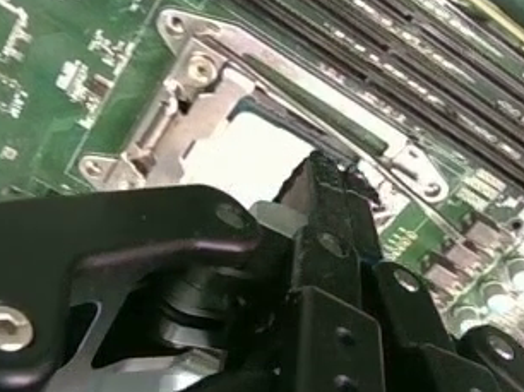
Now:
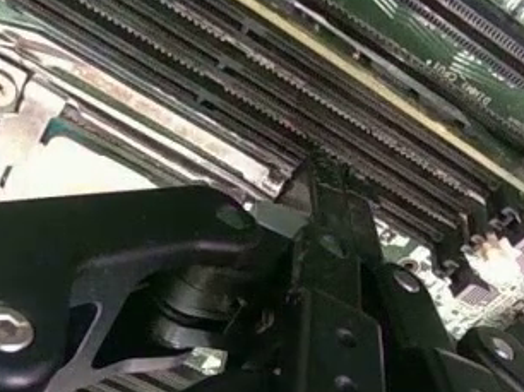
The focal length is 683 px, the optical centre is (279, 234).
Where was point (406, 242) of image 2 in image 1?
[517, 202]
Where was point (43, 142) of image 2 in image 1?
[229, 119]
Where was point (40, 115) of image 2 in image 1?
[232, 95]
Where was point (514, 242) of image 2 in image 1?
out of view
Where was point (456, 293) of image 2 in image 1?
out of view
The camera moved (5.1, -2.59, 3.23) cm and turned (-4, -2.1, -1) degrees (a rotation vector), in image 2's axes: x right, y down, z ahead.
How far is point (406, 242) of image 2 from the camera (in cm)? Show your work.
Match in image 1: (517, 202)
Lens distortion: small
Corrected for the turn = (517, 202) rotated by (4, 2.1, 1) degrees = (548, 158)
Parallax in x = 548 - 406 = 142 px
Pixels from centre = 548 - 279 = 269 px
Depth = (focal length · move right - pixels from centre · move ahead) / parallax = (683 · 5.1 - 269 · 3.23) / 142 = (3483.3 - 868.87) / 142 = 2614.43 / 142 = 18.4 cm
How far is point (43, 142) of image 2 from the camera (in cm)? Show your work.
Match in image 1: (229, 119)
Lens distortion: small
Corrected for the turn = (229, 119) rotated by (4, 2.1, 1) degrees = (256, 69)
Parallax in x = 256 - 43 = 213 px
Pixels from centre = 256 - 279 = -23 px
Depth = (focal length · move right - pixels from centre · move ahead) / parallax = (683 · 5.1 - (-23) · 3.23) / 213 = (3483.3 - (-74.29)) / 213 = 3557.59 / 213 = 16.7 cm
